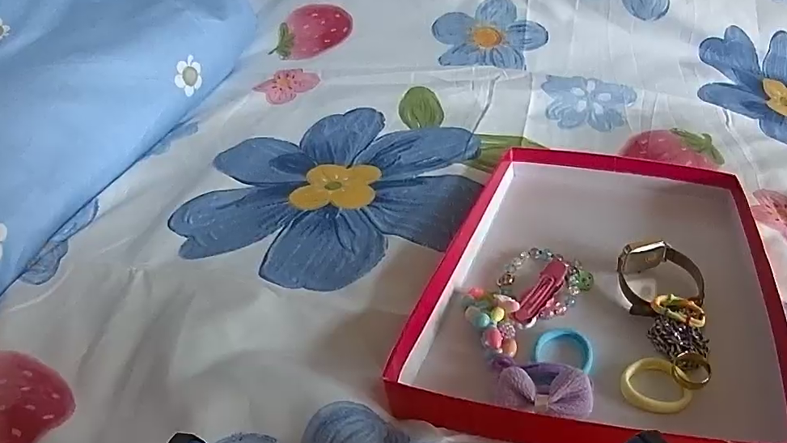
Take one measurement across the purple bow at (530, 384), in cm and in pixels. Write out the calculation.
True size ≈ 4.8 cm
Endpoints: (496, 379), (592, 395)
Size in pixels = sqrt((592 - 496)^2 + (395 - 379)^2) = 97 px
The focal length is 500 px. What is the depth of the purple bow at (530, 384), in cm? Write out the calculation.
Distance = focal length * true size / size in pixels = 500 * 4.8 / 97 = 24.7 cm
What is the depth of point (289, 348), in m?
0.284
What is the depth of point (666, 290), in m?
0.304
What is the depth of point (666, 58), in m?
0.559
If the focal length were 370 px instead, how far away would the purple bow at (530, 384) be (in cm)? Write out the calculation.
Distance = focal length * true size / size in pixels = 370 * 4.8 / 97 = 18.3 cm
